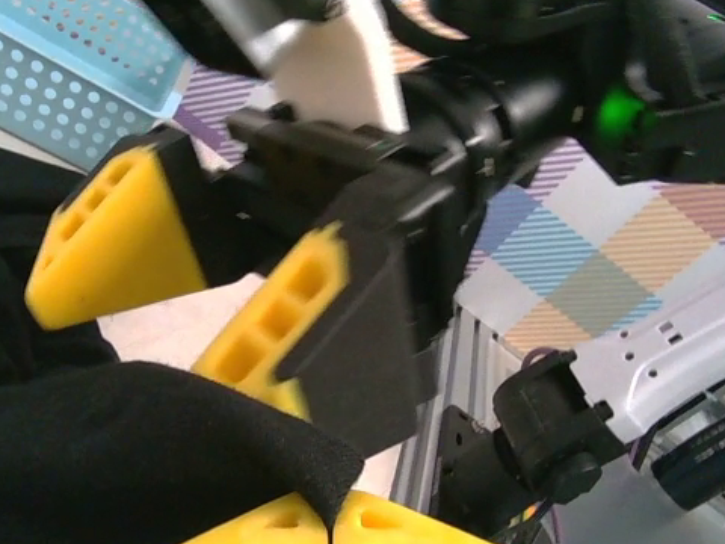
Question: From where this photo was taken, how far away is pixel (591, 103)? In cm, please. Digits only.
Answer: 22.5

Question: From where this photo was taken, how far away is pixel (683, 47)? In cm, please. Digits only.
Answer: 20.0

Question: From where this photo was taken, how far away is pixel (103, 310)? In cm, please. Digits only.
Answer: 19.5

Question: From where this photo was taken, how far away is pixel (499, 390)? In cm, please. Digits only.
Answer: 45.3

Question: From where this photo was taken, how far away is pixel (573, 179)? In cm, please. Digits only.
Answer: 67.8

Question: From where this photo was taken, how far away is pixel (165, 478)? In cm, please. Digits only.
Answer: 9.6

